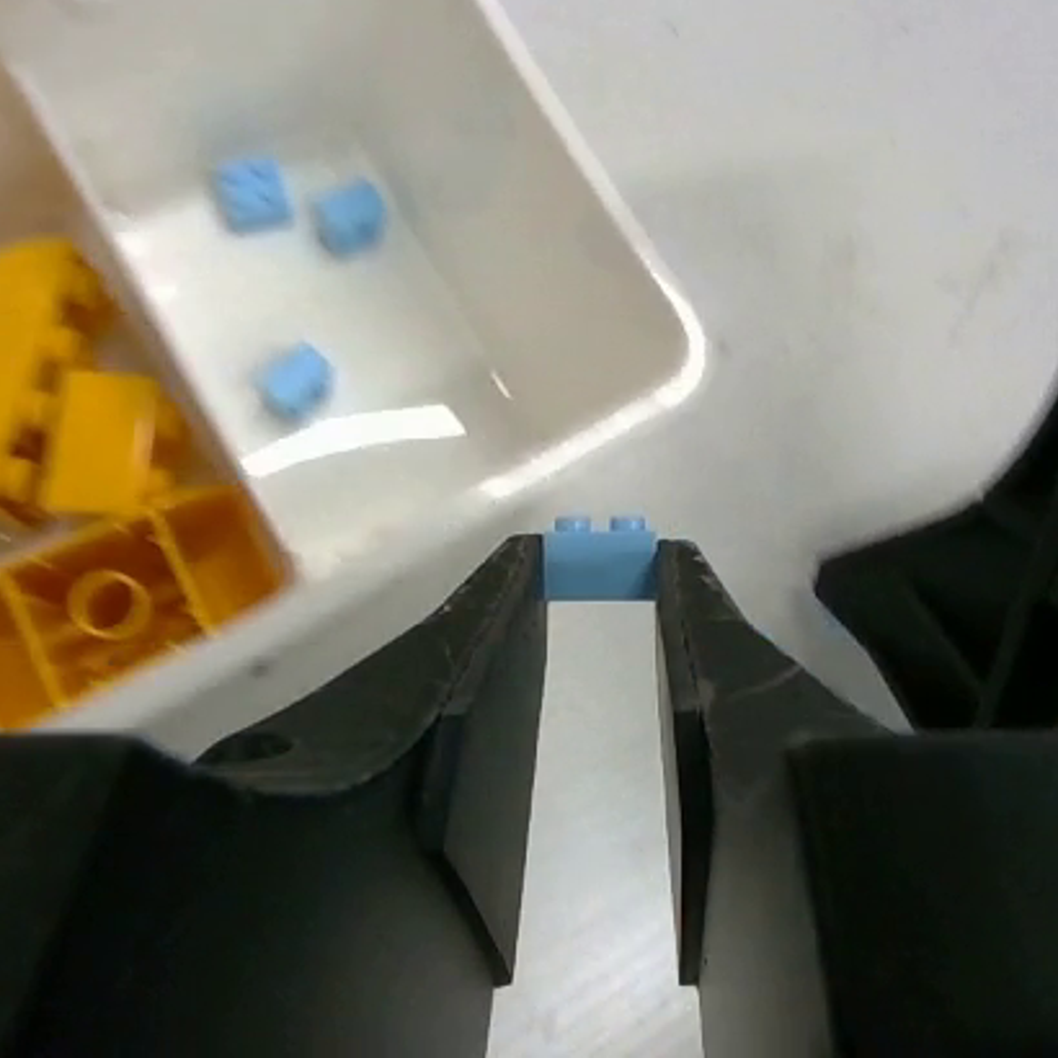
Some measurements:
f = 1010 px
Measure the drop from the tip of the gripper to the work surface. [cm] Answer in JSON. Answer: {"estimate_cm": 13.1}
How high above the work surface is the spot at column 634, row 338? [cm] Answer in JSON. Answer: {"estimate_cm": 7.8}
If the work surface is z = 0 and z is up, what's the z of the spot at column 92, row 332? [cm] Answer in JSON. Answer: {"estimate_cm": 2.3}
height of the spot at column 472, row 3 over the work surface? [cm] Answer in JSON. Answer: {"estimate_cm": 9.3}
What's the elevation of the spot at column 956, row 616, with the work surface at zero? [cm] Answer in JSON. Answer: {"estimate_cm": 6.8}
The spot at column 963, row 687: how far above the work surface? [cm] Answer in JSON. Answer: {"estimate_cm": 6.6}
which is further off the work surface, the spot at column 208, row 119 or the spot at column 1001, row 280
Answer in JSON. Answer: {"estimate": "spot at column 208, row 119"}
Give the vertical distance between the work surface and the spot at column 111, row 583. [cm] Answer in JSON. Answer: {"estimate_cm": 4.4}
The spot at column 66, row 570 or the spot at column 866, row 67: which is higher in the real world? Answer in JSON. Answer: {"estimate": "spot at column 66, row 570"}
